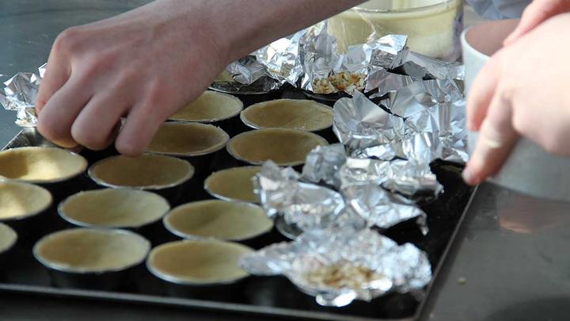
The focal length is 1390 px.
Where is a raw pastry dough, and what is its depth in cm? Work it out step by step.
Pixel: (91, 250)
Endpoints: (34, 251), (150, 248)
Size in the image = √((150 - 34)² + (251 - 248)²) = 116 px
Physical size ≈ 7.6 cm
Depth = focal length · physical size / size in the image = 1390 · 7.6 / 116 = 91.1 cm
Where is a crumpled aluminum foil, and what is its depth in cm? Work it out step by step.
Pixel: (343, 265)
Endpoints: (240, 261), (430, 269)
Size in the image = √((430 - 240)² + (269 - 261)²) = 190 px
Physical size ≈ 11.8 cm
Depth = focal length · physical size / size in the image = 1390 · 11.8 / 190 = 86.3 cm
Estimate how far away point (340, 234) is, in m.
0.880
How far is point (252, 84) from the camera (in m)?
1.196
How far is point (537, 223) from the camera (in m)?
0.967
